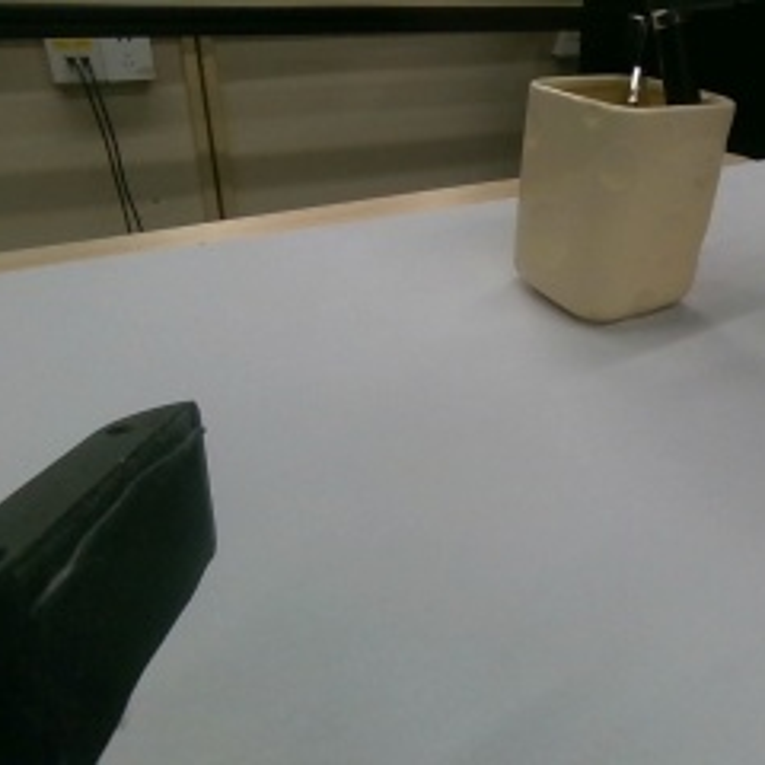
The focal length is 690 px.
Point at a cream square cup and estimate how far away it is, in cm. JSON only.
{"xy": [619, 180], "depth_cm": 31.4}
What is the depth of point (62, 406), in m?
0.28
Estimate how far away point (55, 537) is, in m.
0.06
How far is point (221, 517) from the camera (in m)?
0.23
